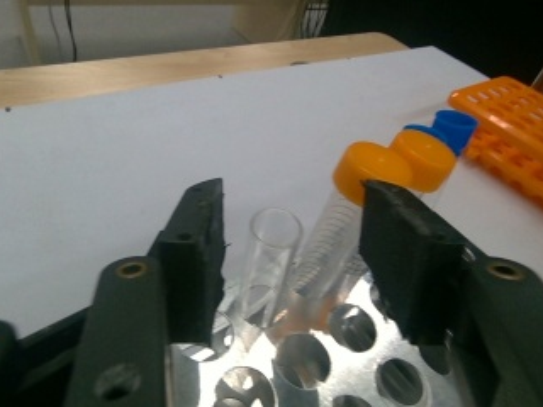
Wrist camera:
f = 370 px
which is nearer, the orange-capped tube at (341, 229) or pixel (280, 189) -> the orange-capped tube at (341, 229)
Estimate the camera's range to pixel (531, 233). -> 0.317 m
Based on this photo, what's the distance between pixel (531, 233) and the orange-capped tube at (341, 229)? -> 0.293 m
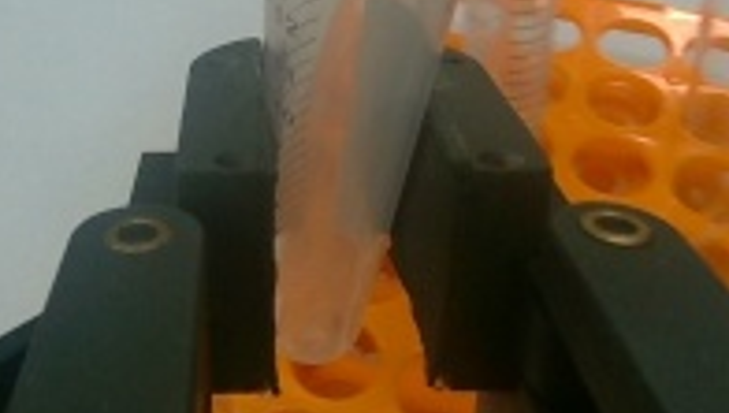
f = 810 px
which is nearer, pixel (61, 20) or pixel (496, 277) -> pixel (496, 277)
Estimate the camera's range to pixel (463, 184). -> 0.077 m
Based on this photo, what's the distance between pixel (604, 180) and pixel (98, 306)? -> 0.155 m
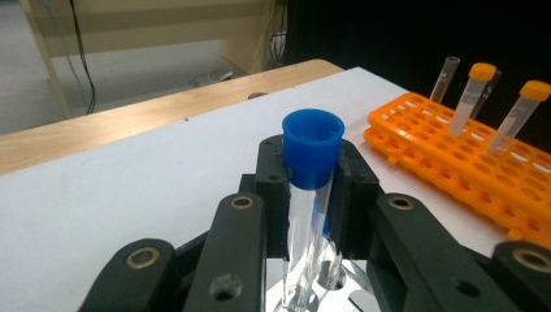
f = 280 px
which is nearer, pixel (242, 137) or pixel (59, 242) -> pixel (59, 242)
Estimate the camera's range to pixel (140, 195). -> 0.268 m
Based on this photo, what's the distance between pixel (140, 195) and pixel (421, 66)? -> 1.118 m
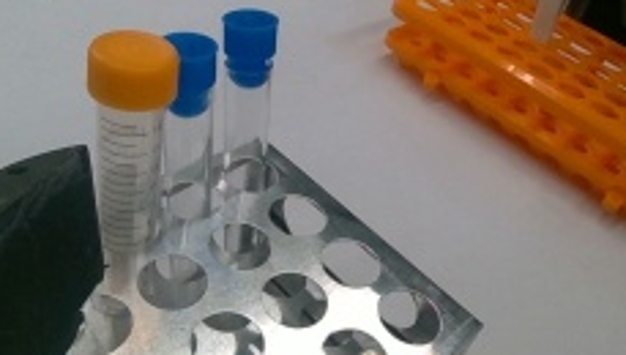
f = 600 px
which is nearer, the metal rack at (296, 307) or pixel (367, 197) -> the metal rack at (296, 307)
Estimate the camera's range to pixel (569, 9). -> 0.423 m
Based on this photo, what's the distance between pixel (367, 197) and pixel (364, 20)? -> 0.206 m
